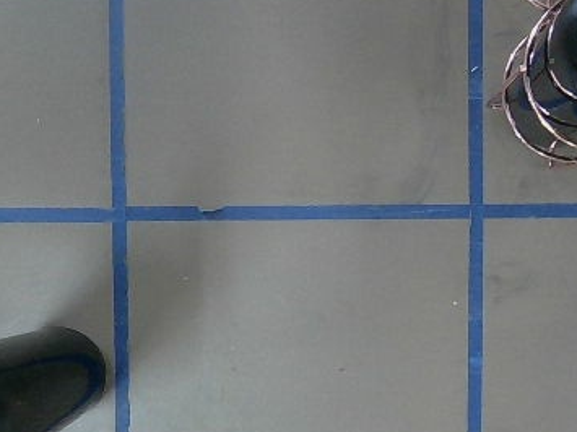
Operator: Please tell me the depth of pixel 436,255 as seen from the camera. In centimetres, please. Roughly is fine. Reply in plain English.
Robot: The distance from the camera to pixel 436,255 is 51 cm.
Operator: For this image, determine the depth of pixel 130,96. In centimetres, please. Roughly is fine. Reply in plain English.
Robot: Pixel 130,96 appears at a camera distance of 53 cm.
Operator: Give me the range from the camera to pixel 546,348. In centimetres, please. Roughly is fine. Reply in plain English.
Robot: The camera depth at pixel 546,348 is 50 cm.
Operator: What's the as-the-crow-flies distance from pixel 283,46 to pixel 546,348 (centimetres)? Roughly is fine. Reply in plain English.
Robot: From pixel 283,46 to pixel 546,348 it is 28 cm.
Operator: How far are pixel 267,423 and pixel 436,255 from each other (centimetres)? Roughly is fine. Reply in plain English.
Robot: Measured in 3D, the distance from pixel 267,423 to pixel 436,255 is 17 cm.
